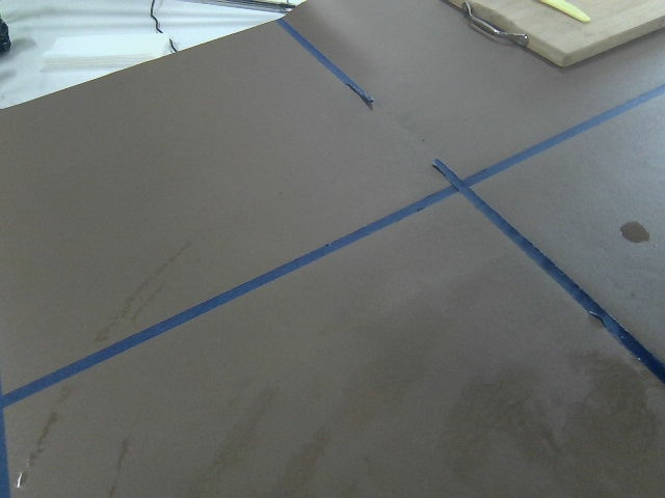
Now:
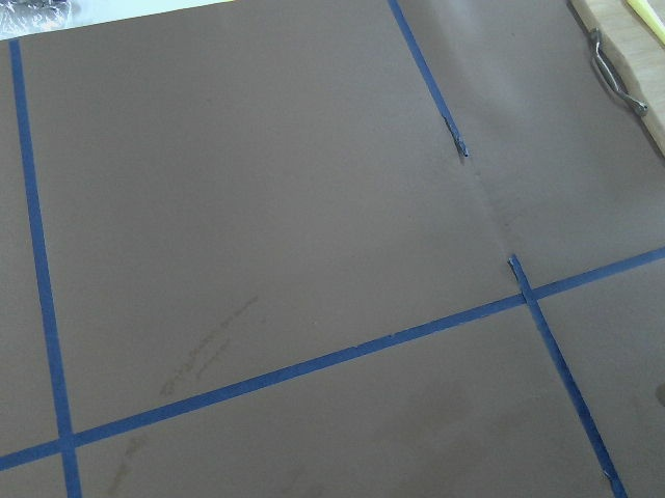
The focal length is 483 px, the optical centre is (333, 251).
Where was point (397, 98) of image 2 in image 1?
[303, 82]
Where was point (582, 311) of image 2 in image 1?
[518, 186]
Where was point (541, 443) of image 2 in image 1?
[510, 301]
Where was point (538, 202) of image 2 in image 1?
[449, 119]
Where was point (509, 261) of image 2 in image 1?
[434, 165]
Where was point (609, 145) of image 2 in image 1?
[504, 70]
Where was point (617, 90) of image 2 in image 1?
[497, 33]
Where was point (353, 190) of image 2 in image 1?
[273, 148]
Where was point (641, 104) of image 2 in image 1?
[521, 34]
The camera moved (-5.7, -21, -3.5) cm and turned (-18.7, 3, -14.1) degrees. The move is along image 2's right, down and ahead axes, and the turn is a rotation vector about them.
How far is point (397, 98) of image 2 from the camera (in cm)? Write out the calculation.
In image 1: (303, 82)
Lens distortion: small
Without the rotation = (303, 82) rotated by (18.7, -3, 14.1) degrees = (342, -132)
Parallax in y = -132 - 98 = -230 px
Pixels from centre = -132 - 251 = -383 px
Depth = (focal length * move down - pixels from centre * move ahead) / parallax = (483 * (-21) - (-383) * (-3.5)) / (-230) = (-10143 - 1340.5) / (-230) = -11483.5 / (-230) = 49.9 cm
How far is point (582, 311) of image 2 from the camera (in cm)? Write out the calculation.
In image 1: (518, 186)
Lens distortion: small
Without the rotation = (518, 186) rotated by (18.7, -3, 14.1) degrees = (535, 66)
Parallax in y = 66 - 311 = -245 px
Pixels from centre = 66 - 251 = -185 px
Depth = (focal length * move down - pixels from centre * move ahead) / parallax = (483 * (-21) - (-185) * (-3.5)) / (-245) = (-10143 - 647.5) / (-245) = -10790.5 / (-245) = 44.0 cm
